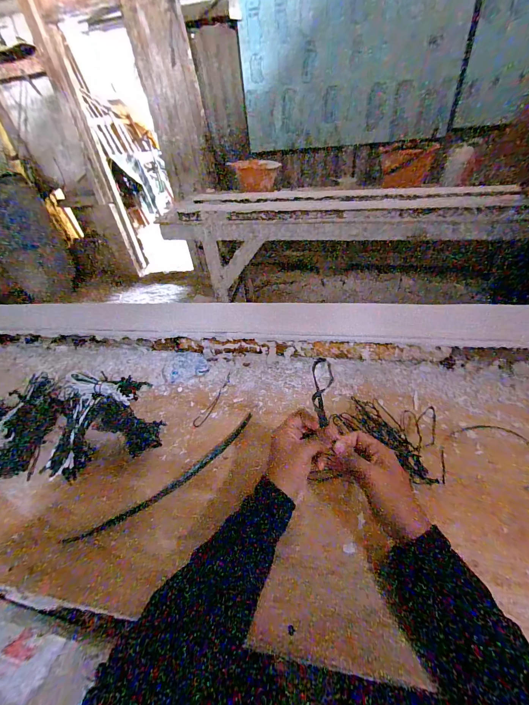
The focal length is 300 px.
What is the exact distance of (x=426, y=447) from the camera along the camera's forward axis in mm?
460

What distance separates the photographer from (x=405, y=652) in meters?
0.31

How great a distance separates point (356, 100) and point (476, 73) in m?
0.58

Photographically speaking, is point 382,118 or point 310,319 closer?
point 310,319

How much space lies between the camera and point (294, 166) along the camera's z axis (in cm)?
203.8

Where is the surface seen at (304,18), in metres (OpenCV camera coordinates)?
(0.212, -1.756, 1.581)

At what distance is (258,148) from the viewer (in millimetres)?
1994

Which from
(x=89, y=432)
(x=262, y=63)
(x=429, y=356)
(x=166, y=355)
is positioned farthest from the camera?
(x=262, y=63)

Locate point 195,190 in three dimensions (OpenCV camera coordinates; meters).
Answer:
(-0.493, -1.160, 2.153)

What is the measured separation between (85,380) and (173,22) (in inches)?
77.91

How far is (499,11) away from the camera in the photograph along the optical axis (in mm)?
1382

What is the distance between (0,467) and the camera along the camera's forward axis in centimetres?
47.2

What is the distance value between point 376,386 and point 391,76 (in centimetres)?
197.5

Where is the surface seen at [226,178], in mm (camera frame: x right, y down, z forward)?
(-239, -1088, 1886)

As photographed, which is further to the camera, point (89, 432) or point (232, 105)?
point (232, 105)

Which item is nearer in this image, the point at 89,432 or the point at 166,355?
the point at 89,432

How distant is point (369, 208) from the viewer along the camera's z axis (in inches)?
50.95

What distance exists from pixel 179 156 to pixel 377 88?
1.27m

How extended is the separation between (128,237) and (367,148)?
1.87m

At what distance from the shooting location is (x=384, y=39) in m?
1.58

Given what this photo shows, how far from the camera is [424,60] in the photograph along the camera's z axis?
1567mm

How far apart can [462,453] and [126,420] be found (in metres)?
0.55

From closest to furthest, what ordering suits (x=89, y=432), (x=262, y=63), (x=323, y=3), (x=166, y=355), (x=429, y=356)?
1. (x=89, y=432)
2. (x=429, y=356)
3. (x=166, y=355)
4. (x=323, y=3)
5. (x=262, y=63)
